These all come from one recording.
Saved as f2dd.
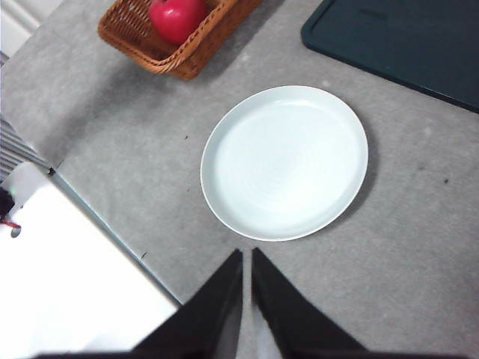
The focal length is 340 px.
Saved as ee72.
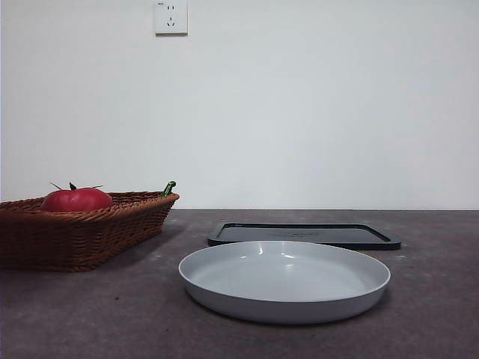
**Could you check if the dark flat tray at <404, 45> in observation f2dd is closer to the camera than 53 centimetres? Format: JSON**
{"value": true}

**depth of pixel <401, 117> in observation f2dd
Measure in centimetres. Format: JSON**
{"value_cm": 35.6}

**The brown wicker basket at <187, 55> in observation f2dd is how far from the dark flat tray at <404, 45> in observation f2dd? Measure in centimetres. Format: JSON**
{"value_cm": 25.5}

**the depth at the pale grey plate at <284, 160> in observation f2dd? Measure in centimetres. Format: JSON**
{"value_cm": 38.0}

